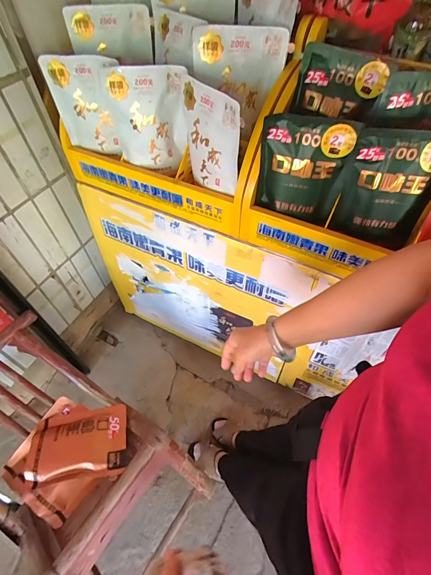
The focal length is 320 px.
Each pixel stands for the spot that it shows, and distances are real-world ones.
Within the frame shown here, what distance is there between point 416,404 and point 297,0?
0.684 metres

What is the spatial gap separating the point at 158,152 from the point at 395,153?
0.483m

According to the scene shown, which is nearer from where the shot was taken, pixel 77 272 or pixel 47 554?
pixel 47 554

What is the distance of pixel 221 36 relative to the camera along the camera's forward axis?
60.2 cm

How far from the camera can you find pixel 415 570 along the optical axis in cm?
14.9

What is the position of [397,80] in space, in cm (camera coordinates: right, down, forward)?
(27.6, -31.5, 48.6)

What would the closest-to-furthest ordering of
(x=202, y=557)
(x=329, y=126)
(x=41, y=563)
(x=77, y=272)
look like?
(x=202, y=557) → (x=329, y=126) → (x=41, y=563) → (x=77, y=272)

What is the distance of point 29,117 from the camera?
846 millimetres

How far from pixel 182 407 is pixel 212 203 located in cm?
83.0

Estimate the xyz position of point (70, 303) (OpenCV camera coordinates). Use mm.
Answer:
(-547, 62, 1209)

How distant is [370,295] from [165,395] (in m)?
1.048

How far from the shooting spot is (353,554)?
17.7 cm

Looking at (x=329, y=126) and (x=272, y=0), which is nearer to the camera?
(x=329, y=126)

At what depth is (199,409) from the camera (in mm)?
1201

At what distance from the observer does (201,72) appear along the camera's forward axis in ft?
2.110

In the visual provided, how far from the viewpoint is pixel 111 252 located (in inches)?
42.59

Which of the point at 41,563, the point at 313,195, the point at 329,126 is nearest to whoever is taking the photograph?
the point at 329,126

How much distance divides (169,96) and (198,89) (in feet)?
0.372

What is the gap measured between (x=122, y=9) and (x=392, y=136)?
66.5cm

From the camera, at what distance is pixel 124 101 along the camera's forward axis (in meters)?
0.671

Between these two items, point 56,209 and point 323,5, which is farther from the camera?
point 56,209

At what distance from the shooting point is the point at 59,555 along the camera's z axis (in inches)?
26.33

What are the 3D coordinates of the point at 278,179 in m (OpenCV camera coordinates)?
(0.117, -0.200, 0.594)
